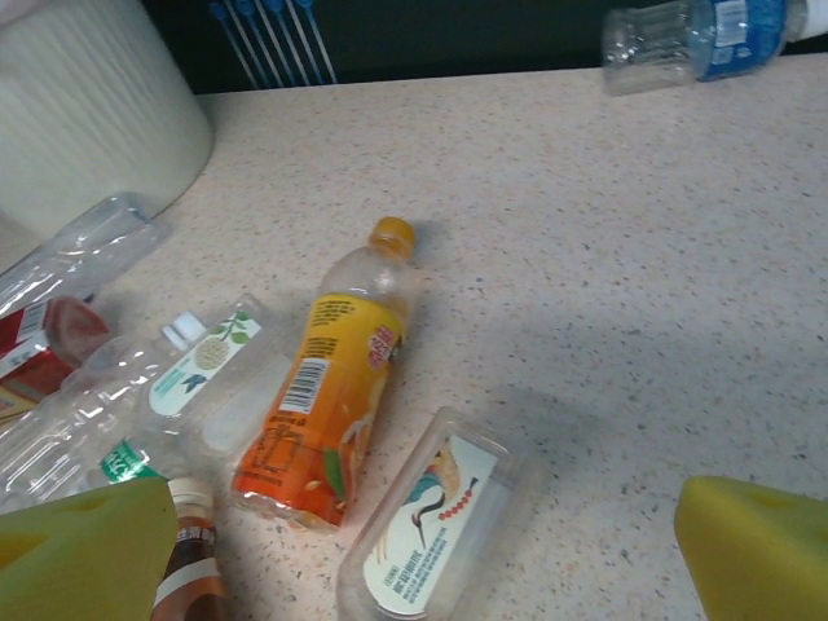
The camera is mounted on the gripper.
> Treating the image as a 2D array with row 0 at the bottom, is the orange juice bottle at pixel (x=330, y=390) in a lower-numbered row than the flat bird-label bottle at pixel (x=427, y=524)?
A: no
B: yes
A
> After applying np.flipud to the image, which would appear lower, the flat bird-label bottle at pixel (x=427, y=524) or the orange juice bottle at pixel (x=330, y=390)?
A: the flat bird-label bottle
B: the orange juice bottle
B
